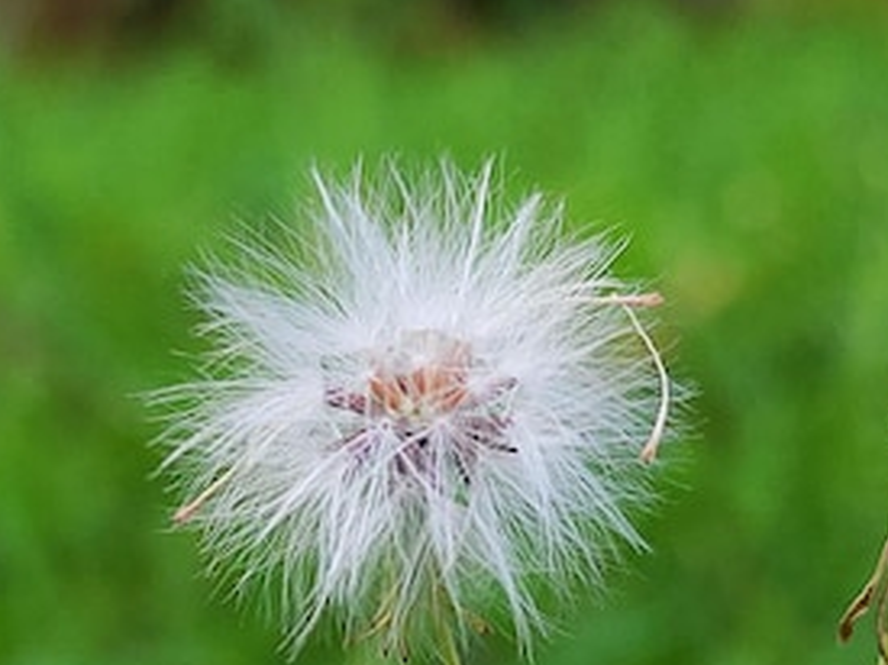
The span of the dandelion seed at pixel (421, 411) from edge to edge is 2.3 cm.
